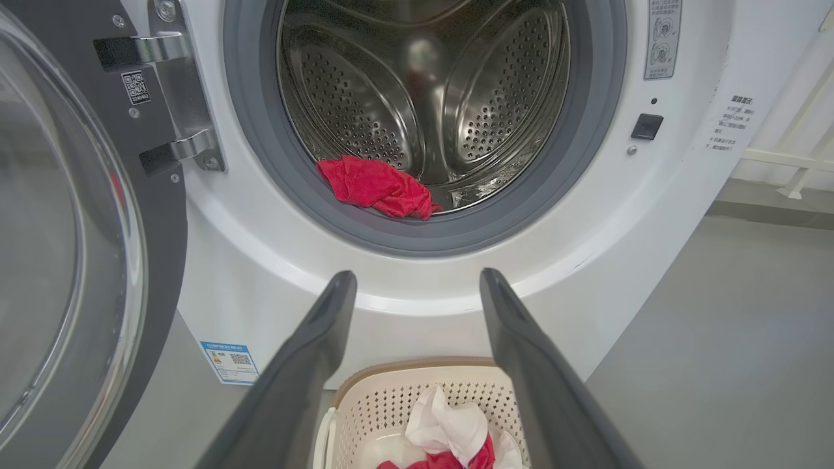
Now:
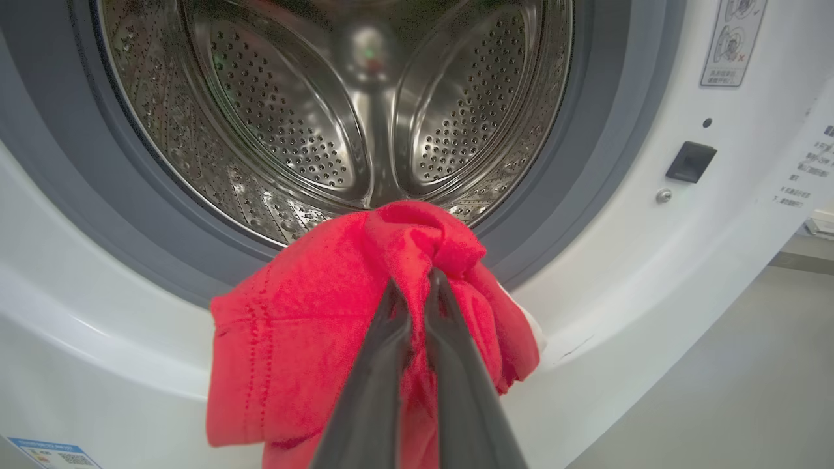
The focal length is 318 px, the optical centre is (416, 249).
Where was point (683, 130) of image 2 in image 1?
[638, 106]
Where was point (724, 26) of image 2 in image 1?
[654, 43]
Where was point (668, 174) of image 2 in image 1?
[633, 136]
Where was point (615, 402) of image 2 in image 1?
[615, 302]
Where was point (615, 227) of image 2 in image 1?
[602, 172]
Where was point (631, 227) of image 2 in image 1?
[613, 172]
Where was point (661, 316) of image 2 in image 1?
[642, 235]
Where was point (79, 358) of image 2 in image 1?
[264, 275]
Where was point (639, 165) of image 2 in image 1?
[612, 131]
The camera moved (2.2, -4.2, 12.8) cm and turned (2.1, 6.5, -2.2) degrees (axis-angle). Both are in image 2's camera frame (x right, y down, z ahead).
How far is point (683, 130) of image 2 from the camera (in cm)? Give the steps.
Match in image 1: (638, 106)
Lens distortion: too large to triangulate
Estimated depth ~ 16.3 cm
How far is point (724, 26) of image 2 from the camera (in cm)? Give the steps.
Match in image 1: (654, 43)
Lens distortion: too large to triangulate
Estimated depth ~ 13.6 cm
